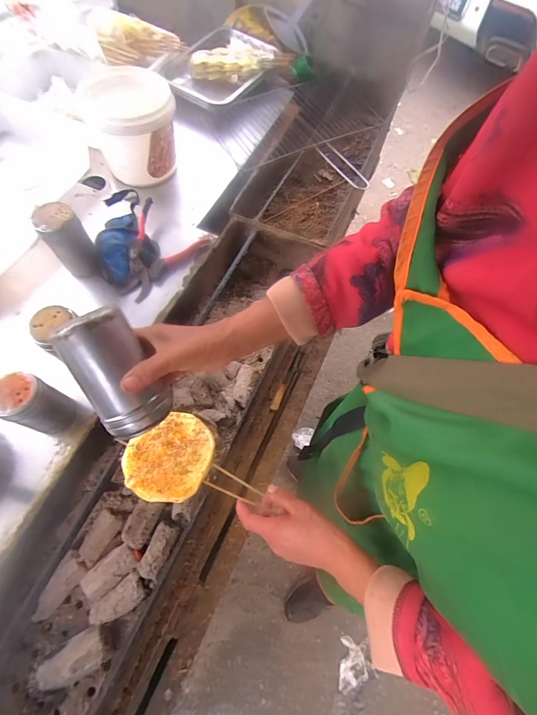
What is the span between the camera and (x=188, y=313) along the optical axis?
63.8 cm

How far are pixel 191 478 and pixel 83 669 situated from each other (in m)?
0.27

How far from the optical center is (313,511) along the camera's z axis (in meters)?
0.40

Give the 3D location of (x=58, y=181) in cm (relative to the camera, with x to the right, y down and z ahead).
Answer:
(-48.1, -40.5, 77.6)

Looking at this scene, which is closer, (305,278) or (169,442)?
(305,278)

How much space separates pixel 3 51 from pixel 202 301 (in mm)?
702

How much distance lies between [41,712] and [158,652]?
18.5cm

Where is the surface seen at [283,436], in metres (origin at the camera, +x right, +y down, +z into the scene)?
(0.035, 0.180, 0.776)

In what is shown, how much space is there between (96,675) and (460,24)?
281.9 cm

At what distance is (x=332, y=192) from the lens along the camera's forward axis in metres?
0.82

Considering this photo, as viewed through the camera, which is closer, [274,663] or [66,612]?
[66,612]

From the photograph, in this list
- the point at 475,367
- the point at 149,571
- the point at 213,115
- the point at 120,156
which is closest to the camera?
the point at 475,367

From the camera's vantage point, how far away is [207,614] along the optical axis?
633 millimetres

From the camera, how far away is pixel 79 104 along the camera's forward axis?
68.5 cm

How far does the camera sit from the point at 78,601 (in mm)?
487

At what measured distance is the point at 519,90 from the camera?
162mm

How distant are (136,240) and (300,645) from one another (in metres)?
1.20

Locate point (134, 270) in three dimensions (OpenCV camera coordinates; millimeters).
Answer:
(-243, -158, 613)

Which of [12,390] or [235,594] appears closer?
[12,390]

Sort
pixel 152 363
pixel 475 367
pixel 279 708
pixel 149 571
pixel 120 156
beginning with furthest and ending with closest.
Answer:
pixel 279 708 > pixel 120 156 > pixel 149 571 > pixel 152 363 > pixel 475 367

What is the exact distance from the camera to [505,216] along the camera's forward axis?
19.3 centimetres

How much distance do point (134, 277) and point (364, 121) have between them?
0.78 m

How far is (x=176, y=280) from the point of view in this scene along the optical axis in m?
0.63
